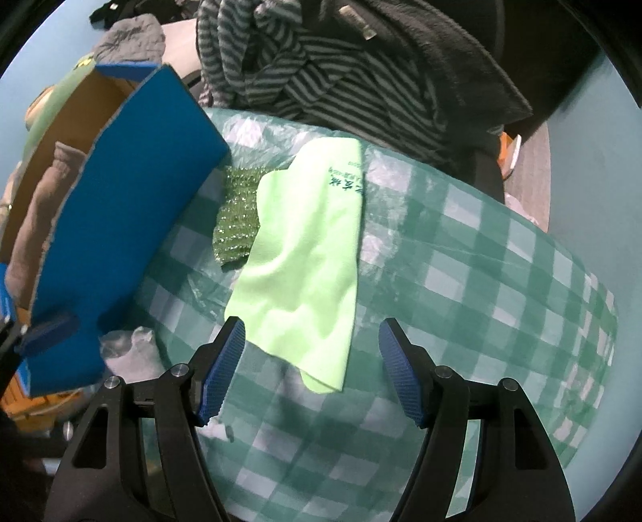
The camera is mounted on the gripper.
The real width of the light green cloth located at (295, 290) is roughly 0.075 metres.
Seen from the camera, the light green cloth located at (295, 290) lies at a depth of 0.172 metres.
